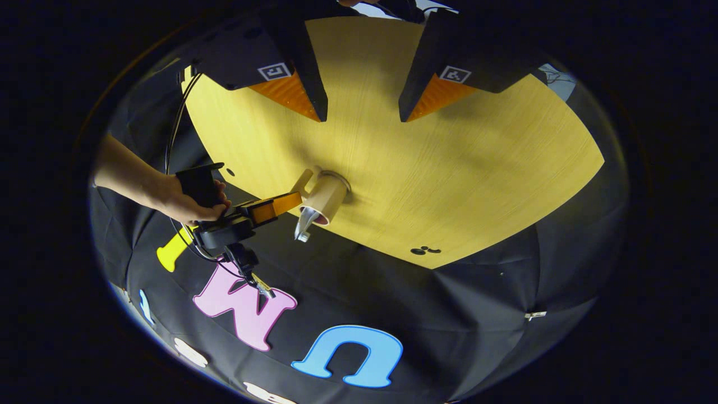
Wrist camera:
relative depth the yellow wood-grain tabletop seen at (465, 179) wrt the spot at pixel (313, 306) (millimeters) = -205
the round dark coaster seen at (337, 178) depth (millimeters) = 403
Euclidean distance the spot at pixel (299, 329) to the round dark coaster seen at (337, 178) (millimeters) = 538
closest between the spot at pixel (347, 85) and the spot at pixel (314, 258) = spot at pixel (347, 85)
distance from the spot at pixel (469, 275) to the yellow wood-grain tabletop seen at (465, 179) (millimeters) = 530
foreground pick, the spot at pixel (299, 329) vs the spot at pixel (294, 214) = spot at pixel (299, 329)
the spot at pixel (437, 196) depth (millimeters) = 330
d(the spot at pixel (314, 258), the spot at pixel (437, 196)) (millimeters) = 494
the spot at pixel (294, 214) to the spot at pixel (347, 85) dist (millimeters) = 645
